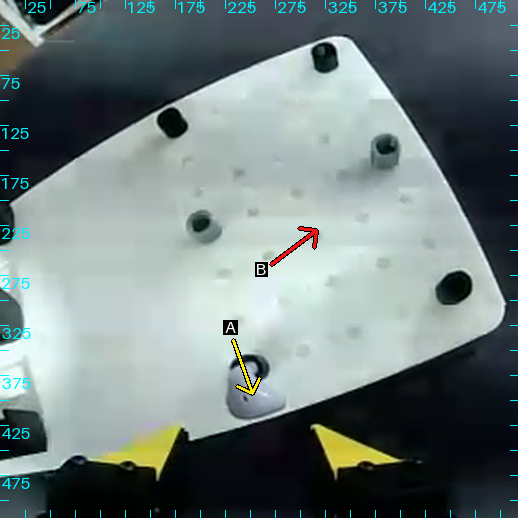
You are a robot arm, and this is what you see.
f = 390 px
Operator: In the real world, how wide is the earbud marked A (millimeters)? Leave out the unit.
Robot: 14
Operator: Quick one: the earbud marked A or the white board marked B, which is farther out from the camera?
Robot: white board
